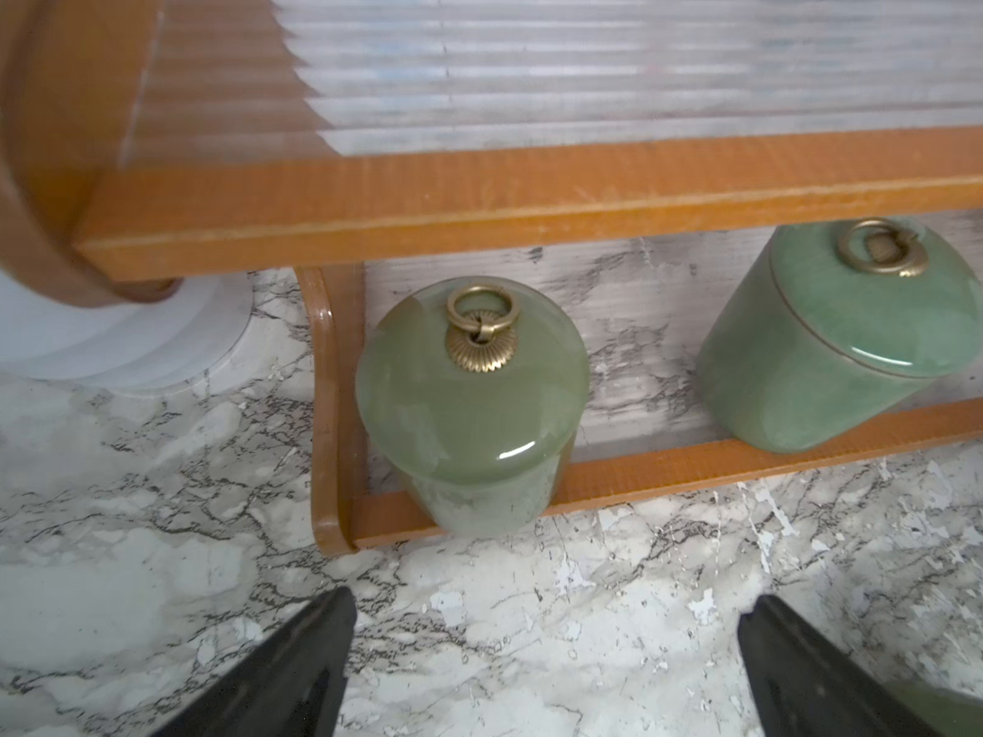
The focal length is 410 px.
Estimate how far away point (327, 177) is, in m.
0.081
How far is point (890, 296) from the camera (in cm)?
14.3
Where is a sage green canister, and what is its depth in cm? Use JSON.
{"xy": [470, 382], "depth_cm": 12.3}
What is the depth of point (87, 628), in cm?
18.2
